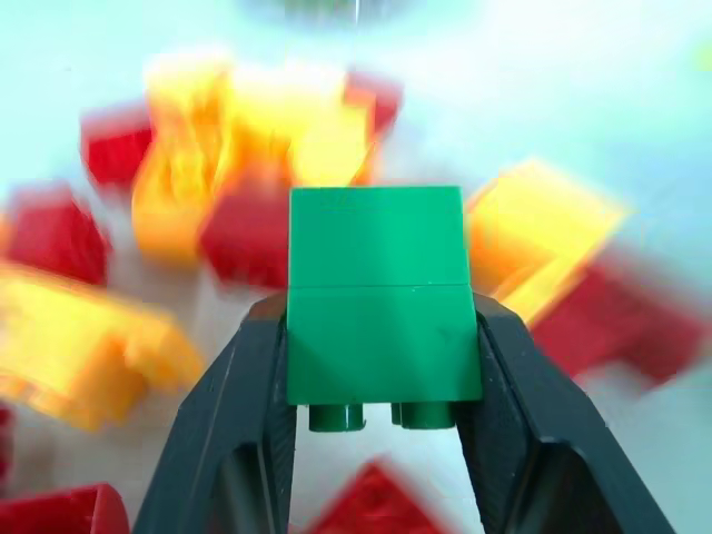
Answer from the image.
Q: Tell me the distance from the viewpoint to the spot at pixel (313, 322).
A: Approx. 0.077 m
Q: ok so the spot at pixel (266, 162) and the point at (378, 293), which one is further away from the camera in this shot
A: The spot at pixel (266, 162)
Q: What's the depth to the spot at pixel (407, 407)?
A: Approx. 0.076 m
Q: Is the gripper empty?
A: No, the gripper is holding something between its fingers.
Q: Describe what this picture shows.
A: Two dark gripper fingers hold a green toy brick piece with its studs pointing down, above a pale surface scattered with blurry red and yellow bricks.
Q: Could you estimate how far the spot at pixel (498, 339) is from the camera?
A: Approx. 0.071 m
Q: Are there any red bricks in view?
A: Yes, there are red bricks scattered on the surface.
